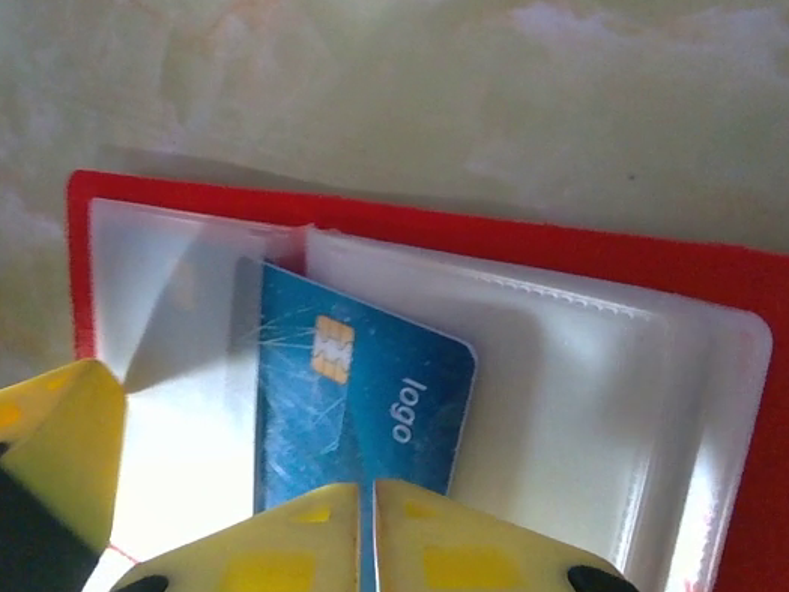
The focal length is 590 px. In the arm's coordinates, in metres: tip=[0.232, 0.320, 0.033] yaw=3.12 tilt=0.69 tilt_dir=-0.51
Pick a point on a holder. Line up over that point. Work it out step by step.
Holder: pixel (592, 257)
Going straight down, the gripper lands at: (415, 474)
Offset right in the picture ≈ 0.029 m
Offset up in the picture ≈ 0.040 m
Picture right, in the arm's axes = (cos(yaw), sin(yaw)) = (cos(3.12), sin(3.12)) = (-1.000, 0.022)
Picture up, in the arm's axes = (-sin(yaw), cos(yaw)) = (-0.022, -1.000)
Move = offset right · picture right + offset up · picture up = 0.029 · (-1.000, 0.022) + 0.040 · (-0.022, -1.000) = (-0.030, -0.039) m
New position = tip + move = (0.232, 0.320) + (-0.030, -0.039) = (0.202, 0.281) m
Length of the move = √((-0.030)² + (-0.039)²) = 0.049 m
Already lined up (within 0.02 m)? 0.049 ≥ 0.02, so no
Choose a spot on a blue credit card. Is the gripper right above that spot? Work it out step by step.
Blue credit card: pixel (359, 386)
Going straight down, the gripper lands at: (415, 474)
Offset right in the picture ≈ -0.011 m
Offset up in the picture ≈ 0.015 m
Picture right, in the arm's axes = (cos(yaw), sin(yaw)) = (cos(3.12), sin(3.12)) = (-1.000, 0.022)
Picture up, in the arm's axes = (-sin(yaw), cos(yaw)) = (-0.022, -1.000)
Move = offset right · picture right + offset up · picture up = -0.011 · (-1.000, 0.022) + 0.015 · (-0.022, -1.000) = (0.011, -0.015) m
New position = tip + move = (0.232, 0.320) + (0.011, -0.015) = (0.243, 0.305) m
Length of the move = √(0.011² + (-0.015)²) = 0.019 m
Lined up (within 0.02 m)? 0.019 < 0.02, so yes
